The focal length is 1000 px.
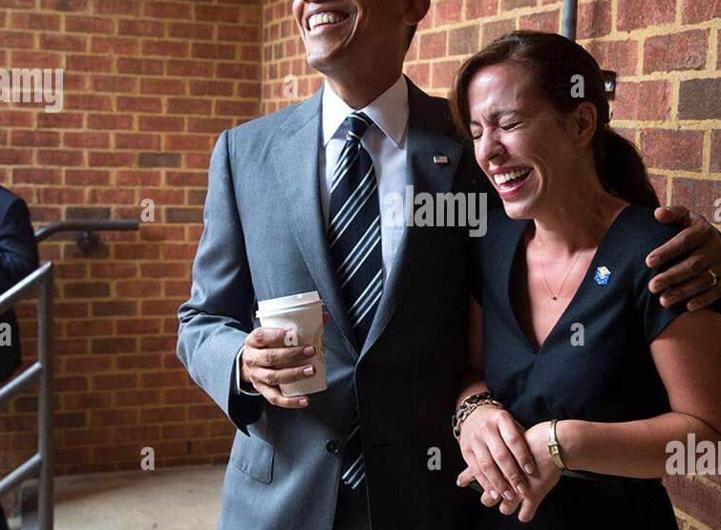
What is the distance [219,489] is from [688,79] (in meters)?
3.48

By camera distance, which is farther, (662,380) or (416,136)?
(416,136)

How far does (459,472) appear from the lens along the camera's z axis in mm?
1601

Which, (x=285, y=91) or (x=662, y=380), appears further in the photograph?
(x=285, y=91)

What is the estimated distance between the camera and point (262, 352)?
1.38 meters

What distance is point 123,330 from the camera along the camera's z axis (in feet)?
16.2

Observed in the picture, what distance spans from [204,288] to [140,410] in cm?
352

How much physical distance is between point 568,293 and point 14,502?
4072 millimetres

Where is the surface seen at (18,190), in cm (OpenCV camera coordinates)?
(-158, -35, 476)

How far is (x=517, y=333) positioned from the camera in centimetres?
141

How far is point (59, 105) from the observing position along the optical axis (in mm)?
4793

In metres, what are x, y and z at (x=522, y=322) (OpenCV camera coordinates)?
(0.24, 0.08, 1.43)

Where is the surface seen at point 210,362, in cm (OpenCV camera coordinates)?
(-23, 15, 155)

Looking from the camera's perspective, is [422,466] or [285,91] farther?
[285,91]

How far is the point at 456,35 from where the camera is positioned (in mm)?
2831

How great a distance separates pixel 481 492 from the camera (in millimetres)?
1557

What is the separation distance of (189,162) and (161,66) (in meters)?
0.48

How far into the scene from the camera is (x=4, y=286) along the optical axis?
13.3 feet

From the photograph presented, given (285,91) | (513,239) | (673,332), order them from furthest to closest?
(285,91), (513,239), (673,332)

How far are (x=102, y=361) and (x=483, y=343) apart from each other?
3.74 metres

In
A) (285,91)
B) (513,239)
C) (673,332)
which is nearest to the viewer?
(673,332)

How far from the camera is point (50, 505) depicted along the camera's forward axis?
137 inches

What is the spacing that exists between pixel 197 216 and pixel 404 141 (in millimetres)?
3487
